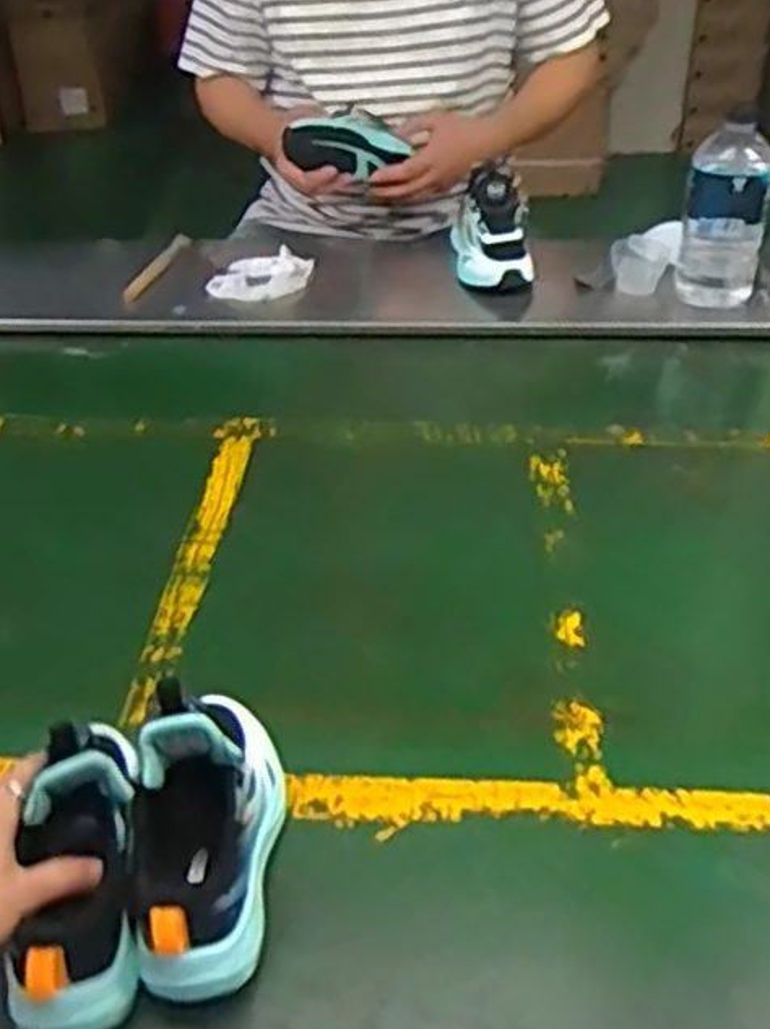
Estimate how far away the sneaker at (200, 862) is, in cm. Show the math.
Opposite edges: (212, 694), (200, 1005)
Real span across the view ≈ 18.0 cm
Span in pixels = sqrt((212 - 200)^2 + (1005 - 694)^2) = 311 px
Focal length ≈ 1030 px
Depth = focal length * real span / span in pixels = 1030 * 18.0 / 311 = 59.6 cm
